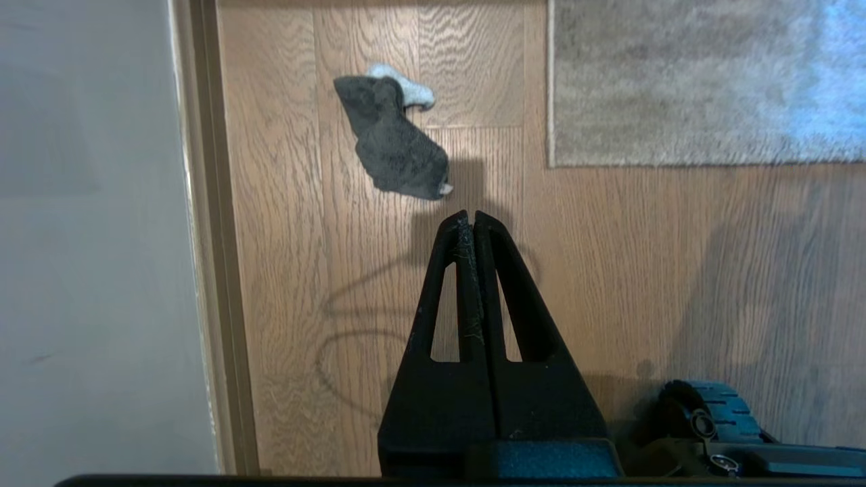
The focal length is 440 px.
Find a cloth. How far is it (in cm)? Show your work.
Pixel: (393, 145)
Endpoints: (375, 64), (420, 198)
Size in the image = sqrt((420 - 375)^2 + (198 - 64)^2) = 141 px
Physical size: about 16.6 cm
Depth = focal length * physical size / size in the image = 440 * 16.6 / 141 = 51.8 cm
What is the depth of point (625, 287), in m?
0.582
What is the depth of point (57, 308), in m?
0.323
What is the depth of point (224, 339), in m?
0.541
